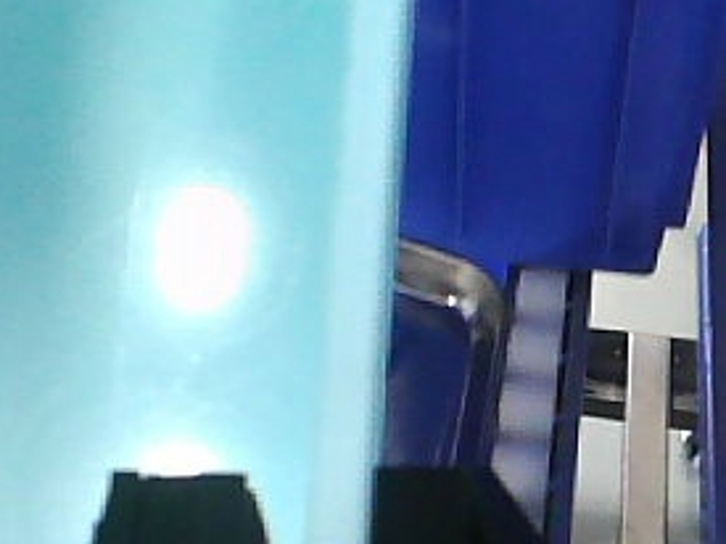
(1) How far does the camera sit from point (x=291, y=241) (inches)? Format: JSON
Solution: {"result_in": 8.5}
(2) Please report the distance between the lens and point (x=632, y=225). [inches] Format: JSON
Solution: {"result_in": 22.4}
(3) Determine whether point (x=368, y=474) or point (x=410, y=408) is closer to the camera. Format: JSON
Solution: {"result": "point (x=368, y=474)"}
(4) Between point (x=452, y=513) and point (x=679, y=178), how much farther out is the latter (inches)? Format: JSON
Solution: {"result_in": 17.7}
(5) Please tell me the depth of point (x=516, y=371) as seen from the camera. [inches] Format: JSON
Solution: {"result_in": 21.5}
